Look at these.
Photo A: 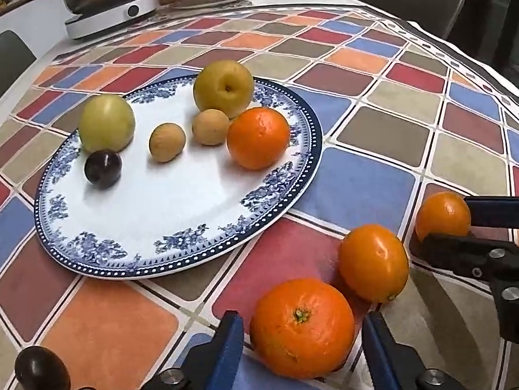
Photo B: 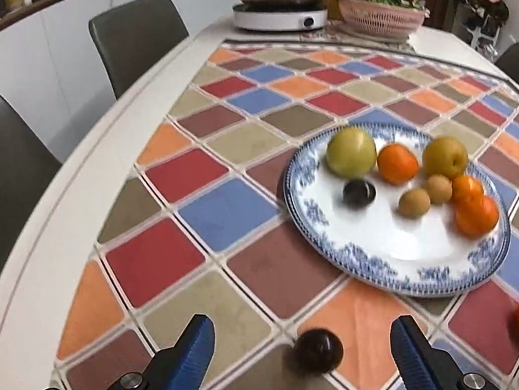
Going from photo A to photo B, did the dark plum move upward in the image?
no
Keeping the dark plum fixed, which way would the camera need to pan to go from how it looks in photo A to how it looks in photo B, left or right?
left
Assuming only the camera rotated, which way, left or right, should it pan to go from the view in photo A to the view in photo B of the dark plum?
left
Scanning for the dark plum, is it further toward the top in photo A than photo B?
yes
